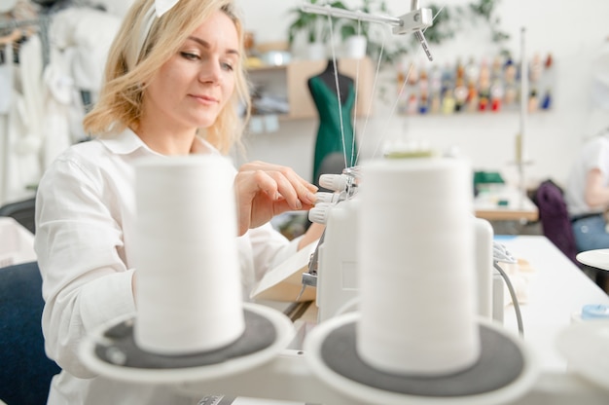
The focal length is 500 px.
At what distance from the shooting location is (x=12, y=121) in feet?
10.1

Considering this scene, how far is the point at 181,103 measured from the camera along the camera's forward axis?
1.03m

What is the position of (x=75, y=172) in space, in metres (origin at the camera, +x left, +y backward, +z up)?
(0.43, -0.93, 0.06)

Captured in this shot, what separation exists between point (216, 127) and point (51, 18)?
108 inches

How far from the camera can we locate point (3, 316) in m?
0.95

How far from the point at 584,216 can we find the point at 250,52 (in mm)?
2656

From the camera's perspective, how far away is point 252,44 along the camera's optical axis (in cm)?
396

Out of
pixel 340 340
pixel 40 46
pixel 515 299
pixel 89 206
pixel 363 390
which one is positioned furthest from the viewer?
pixel 40 46

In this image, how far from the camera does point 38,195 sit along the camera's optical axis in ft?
3.05

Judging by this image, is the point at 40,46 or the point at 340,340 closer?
the point at 340,340

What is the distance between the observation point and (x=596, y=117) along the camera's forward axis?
354cm

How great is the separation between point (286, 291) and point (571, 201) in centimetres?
226

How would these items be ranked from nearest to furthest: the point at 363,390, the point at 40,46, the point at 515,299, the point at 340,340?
1. the point at 363,390
2. the point at 340,340
3. the point at 515,299
4. the point at 40,46

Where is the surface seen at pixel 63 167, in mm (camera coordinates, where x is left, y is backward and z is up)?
(454, -935, 65)

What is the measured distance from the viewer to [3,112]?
10.0ft

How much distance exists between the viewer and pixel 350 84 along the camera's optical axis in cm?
332

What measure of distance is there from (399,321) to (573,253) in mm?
2323

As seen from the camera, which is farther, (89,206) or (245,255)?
(245,255)

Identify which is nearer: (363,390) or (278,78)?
(363,390)

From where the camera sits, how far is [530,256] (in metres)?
1.41

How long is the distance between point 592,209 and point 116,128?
7.72ft

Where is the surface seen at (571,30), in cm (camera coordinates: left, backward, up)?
(-190, -352, 122)

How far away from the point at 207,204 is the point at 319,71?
132 inches
